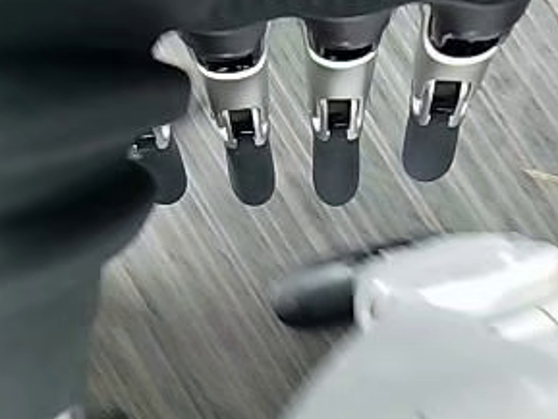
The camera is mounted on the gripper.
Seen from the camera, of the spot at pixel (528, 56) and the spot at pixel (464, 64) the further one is the spot at pixel (528, 56).
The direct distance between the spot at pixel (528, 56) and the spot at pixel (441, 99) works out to 19.6 inches.
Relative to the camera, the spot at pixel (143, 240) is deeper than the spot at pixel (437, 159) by 18.1 inches.
